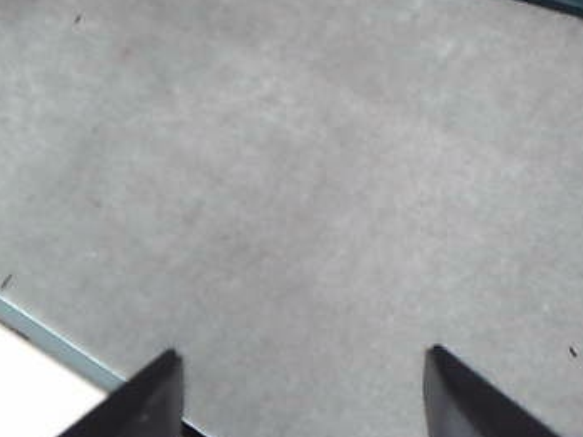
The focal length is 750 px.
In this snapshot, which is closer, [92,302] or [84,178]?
[92,302]

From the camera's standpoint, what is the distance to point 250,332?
1.132 feet

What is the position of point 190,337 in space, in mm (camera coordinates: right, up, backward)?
(-47, -55, -352)

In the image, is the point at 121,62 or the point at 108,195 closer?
the point at 108,195

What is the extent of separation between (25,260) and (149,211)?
0.229 feet

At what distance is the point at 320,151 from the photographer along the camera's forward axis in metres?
0.366

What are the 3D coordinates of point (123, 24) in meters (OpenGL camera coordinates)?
(-0.095, 0.110, -0.426)

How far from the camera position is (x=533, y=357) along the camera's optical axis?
30.9 cm

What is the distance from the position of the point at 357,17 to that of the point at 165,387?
310mm

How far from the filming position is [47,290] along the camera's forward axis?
0.381m

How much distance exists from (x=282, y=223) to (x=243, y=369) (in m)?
0.070

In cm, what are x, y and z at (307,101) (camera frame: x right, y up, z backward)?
(0.8, 5.9, -37.7)

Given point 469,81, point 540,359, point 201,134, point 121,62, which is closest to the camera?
point 540,359

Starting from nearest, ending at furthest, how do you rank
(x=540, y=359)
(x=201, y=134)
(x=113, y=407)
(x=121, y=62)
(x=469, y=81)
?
(x=113, y=407), (x=540, y=359), (x=469, y=81), (x=201, y=134), (x=121, y=62)

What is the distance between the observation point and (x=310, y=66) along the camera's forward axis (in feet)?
1.259

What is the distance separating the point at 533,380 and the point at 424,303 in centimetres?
5.3

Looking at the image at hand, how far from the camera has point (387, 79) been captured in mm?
370

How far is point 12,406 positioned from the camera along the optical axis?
14.39 inches

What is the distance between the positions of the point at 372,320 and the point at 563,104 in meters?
0.131

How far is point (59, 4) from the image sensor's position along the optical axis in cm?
44.3

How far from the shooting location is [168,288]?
1.193 feet

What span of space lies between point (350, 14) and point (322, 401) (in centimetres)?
19.6

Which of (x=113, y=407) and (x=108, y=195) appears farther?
(x=108, y=195)
